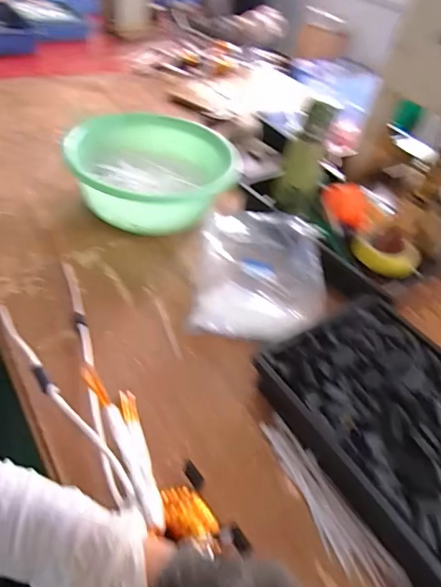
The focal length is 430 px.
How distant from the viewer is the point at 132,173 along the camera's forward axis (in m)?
0.835

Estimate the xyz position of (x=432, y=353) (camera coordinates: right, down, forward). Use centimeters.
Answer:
(28.8, 7.9, 62.2)

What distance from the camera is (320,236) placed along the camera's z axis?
2.429 feet

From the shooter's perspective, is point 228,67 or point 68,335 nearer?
point 68,335

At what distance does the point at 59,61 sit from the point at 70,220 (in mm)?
906

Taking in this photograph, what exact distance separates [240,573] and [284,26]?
1878 millimetres

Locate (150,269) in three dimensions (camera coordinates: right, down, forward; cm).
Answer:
(-11.7, -4.1, 71.6)

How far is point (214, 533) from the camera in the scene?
1.400 feet

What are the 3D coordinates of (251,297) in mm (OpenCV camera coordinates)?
(44, 4, 651)

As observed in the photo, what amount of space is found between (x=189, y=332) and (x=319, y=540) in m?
0.291

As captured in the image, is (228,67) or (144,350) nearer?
(144,350)

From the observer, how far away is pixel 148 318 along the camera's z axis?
0.640m

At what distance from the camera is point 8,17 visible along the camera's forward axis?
141.9 cm

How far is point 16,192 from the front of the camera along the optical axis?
80.2 centimetres

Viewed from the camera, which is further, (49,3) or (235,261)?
(49,3)

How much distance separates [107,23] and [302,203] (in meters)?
1.294

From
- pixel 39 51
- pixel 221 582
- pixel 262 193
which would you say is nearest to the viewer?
pixel 221 582

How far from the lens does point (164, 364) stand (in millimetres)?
595

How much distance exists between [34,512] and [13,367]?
0.751 feet

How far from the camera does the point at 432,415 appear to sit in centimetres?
56.2

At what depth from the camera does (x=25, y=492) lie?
14.70 inches

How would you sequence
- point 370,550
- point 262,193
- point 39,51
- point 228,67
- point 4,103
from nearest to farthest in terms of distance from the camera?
point 370,550, point 262,193, point 4,103, point 39,51, point 228,67

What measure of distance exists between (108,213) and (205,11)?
1749 millimetres
